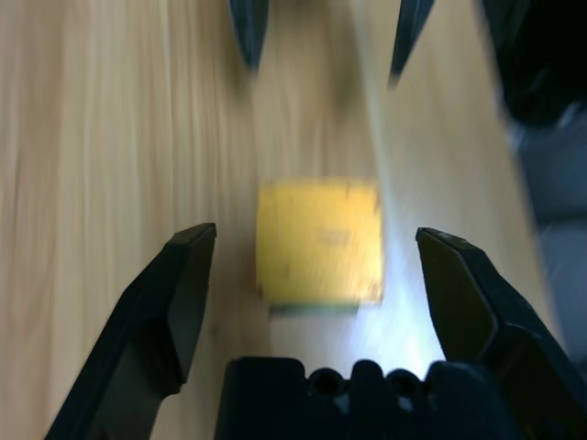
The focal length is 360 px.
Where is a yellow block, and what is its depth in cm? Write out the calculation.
Location: (318, 226)
Opposite edges: (257, 242), (382, 242)
Apparent size = 382 - 257 = 125 px
True size ≈ 5.1 cm
Distance = focal length · true size / apparent size = 360 · 5.1 / 125 = 14.7 cm
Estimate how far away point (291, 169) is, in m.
0.244
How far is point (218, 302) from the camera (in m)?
0.227
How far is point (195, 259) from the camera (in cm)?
10.2
